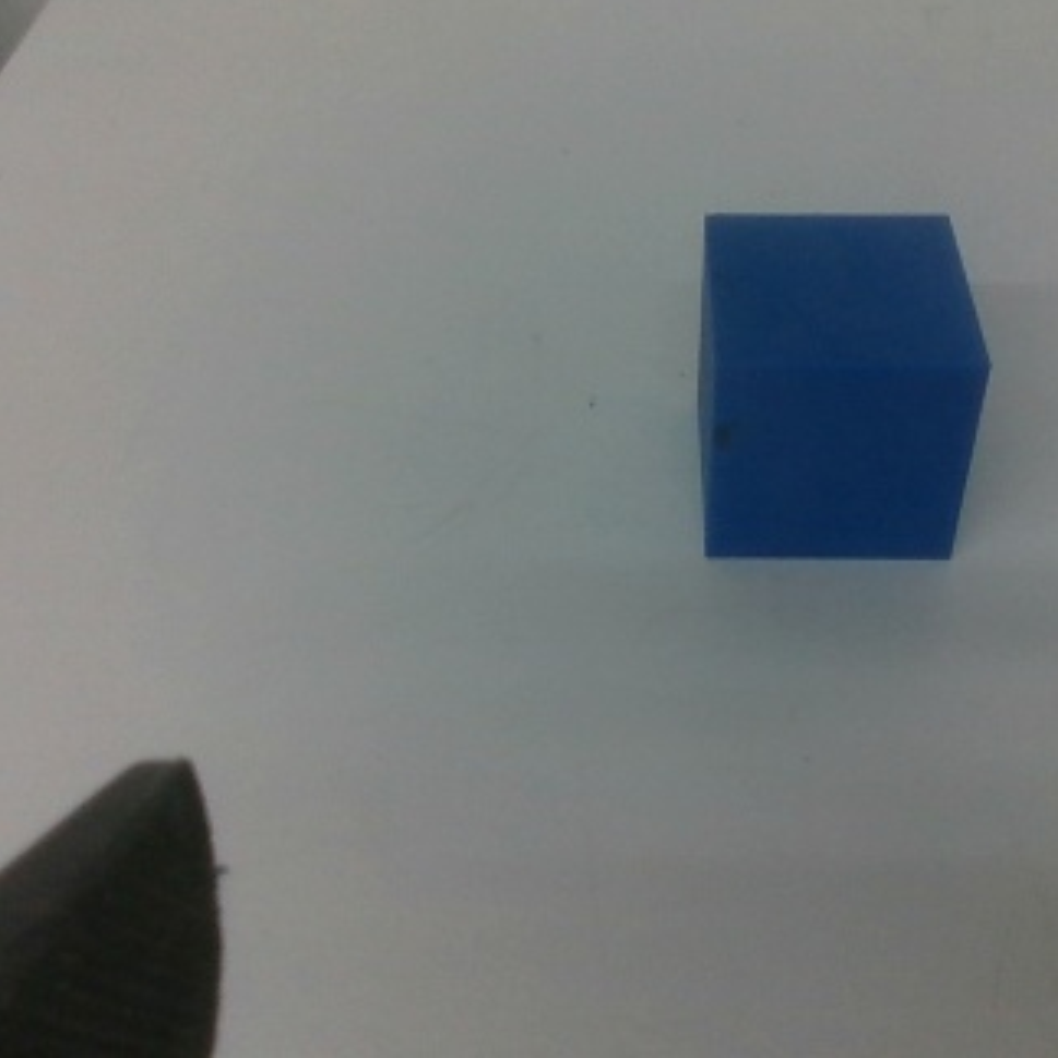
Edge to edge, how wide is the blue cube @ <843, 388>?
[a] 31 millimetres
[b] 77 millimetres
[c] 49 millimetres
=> [c]
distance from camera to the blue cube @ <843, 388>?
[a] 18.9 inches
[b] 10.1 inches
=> [b]
